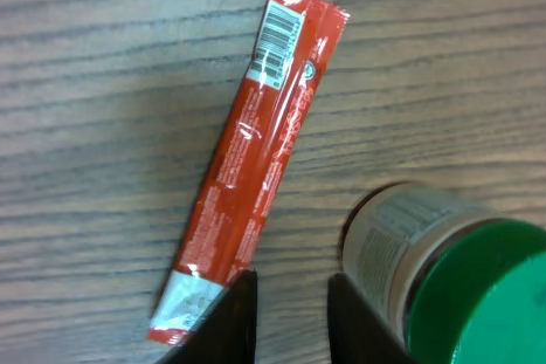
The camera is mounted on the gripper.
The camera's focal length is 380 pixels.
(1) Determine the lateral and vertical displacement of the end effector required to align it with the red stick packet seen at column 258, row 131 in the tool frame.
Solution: left 0.6 in / up 0.6 in
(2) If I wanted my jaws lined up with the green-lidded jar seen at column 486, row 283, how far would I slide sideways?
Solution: right 2.1 in
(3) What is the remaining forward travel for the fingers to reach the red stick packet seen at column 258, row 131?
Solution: 2.8 in
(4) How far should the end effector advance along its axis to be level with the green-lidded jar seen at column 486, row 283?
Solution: 0.3 in
